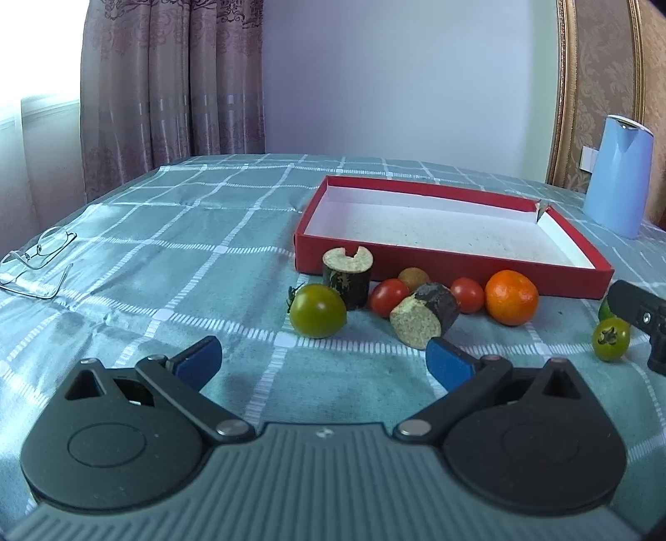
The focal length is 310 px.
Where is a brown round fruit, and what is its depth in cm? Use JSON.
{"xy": [412, 276], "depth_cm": 21.8}
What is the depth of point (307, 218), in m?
0.288
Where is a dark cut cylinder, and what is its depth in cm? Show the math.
Location: (345, 273)
Opposite edges: (347, 255), (347, 310)
Size in the image = 310 - 255 = 55 px
True size ≈ 3.8 cm
Depth = focal length * true size / size in the image = 310 * 3.8 / 55 = 21.4 cm
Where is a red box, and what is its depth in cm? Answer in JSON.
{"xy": [447, 232], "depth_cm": 33.1}
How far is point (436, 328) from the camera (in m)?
0.169
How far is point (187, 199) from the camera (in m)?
0.415
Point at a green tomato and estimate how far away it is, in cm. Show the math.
Location: (317, 312)
Opposite edges: (288, 316), (344, 305)
Size in the image = sqrt((344 - 288)^2 + (316 - 305)^2) = 57 px
True size ≈ 3.4 cm
Depth = focal length * true size / size in the image = 310 * 3.4 / 57 = 18.5 cm
